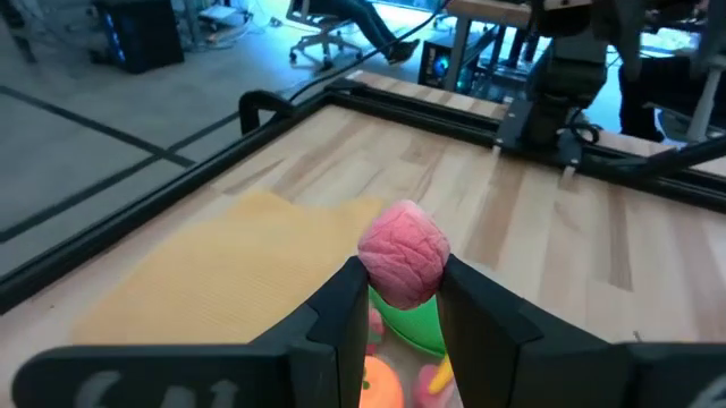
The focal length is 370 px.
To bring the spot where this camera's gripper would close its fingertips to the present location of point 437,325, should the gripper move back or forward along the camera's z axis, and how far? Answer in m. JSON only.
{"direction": "forward", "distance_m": 0.171}

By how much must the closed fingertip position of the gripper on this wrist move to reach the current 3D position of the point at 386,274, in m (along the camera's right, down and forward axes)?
(-0.005, -0.002, -0.016)

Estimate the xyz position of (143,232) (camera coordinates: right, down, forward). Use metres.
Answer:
(-0.238, 0.026, 0.390)

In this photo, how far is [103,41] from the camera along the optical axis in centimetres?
315.0

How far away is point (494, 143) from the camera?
1.877ft

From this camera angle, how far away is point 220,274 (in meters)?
0.32

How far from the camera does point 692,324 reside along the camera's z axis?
34.3cm

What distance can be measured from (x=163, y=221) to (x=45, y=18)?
393.5cm

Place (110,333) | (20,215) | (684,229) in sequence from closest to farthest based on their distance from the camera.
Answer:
1. (110,333)
2. (684,229)
3. (20,215)

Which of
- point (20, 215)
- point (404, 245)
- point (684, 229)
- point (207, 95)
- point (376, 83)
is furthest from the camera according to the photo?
point (207, 95)

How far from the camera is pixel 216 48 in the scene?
12.047 feet

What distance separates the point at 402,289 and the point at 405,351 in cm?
22.6

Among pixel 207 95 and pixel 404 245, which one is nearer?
pixel 404 245

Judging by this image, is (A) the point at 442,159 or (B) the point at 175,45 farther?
(B) the point at 175,45

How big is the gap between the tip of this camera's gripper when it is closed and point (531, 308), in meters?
0.04

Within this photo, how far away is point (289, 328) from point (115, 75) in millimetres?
3694

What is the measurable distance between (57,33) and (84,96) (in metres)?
1.01

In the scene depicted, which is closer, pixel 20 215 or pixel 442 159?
pixel 442 159

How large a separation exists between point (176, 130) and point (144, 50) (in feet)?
4.16

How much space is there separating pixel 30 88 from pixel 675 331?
147.13 inches

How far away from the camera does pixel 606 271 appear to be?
0.39 meters

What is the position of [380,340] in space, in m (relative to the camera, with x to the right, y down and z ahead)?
(0.011, 0.105, 0.292)

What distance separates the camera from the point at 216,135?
90.73 inches

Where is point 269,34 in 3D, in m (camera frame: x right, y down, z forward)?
(-1.107, -1.980, 4.167)

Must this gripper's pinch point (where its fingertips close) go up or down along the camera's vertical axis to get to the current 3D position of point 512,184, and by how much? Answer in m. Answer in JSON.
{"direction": "up", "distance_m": 0.052}

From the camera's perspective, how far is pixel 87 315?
0.28 meters

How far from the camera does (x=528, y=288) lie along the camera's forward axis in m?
0.36
